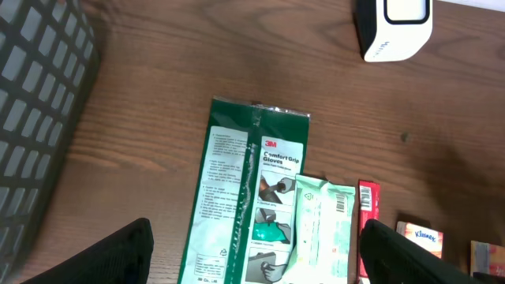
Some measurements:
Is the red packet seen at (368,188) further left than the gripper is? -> No.
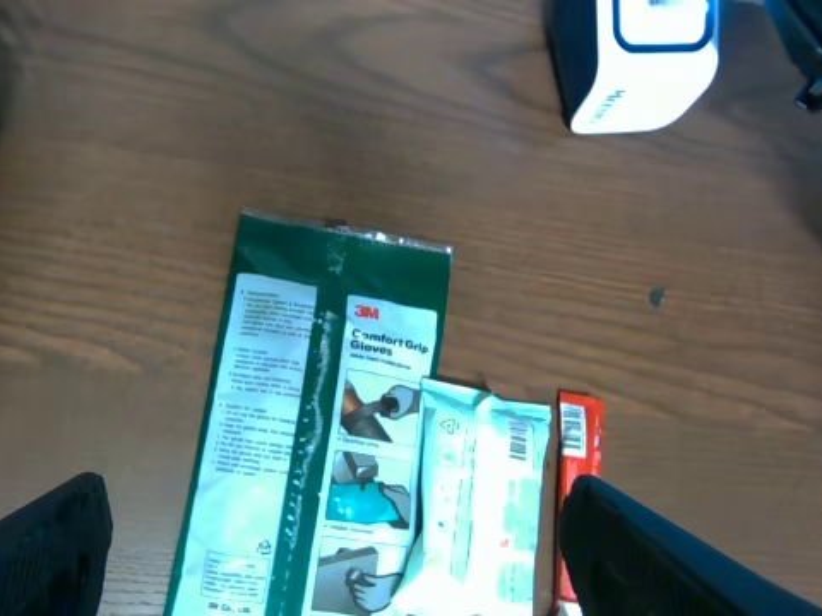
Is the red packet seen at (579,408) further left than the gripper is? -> No.
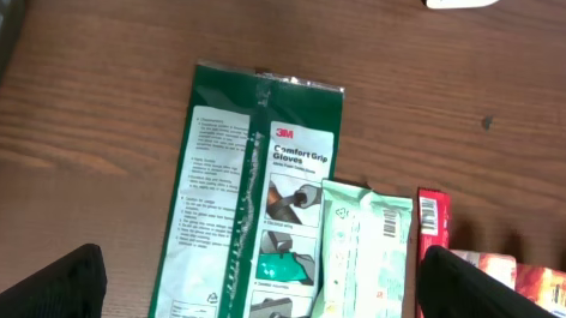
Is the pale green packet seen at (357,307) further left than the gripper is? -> No.
